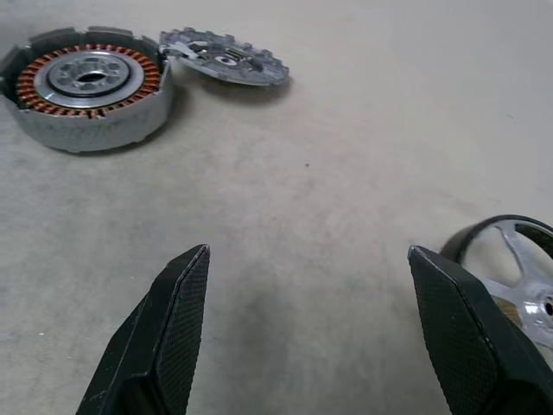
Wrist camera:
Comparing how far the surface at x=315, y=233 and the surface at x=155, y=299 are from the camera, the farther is the surface at x=315, y=233.
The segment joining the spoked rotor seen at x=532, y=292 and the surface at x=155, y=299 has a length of 0.139 metres.
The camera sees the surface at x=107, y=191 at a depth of 0.166 metres.
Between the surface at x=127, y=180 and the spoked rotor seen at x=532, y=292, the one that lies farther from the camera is the surface at x=127, y=180.
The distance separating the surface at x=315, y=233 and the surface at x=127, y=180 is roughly 0.098 metres.
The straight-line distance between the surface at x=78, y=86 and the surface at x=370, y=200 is 0.163 metres.
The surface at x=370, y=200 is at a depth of 0.183 metres.
